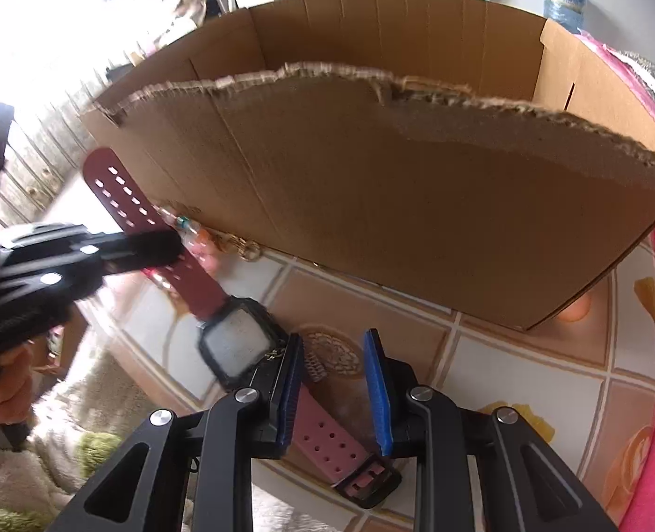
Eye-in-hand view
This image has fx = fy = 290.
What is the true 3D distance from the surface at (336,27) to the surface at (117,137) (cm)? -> 22.5 centimetres
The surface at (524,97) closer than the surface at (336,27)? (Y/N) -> Y
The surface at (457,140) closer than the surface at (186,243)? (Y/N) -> Y
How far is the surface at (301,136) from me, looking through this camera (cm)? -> 7.8 centimetres
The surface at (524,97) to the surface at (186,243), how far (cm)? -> 30.8 centimetres
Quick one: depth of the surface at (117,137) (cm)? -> 12.4 centimetres
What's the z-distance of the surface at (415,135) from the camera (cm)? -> 6.1 centimetres
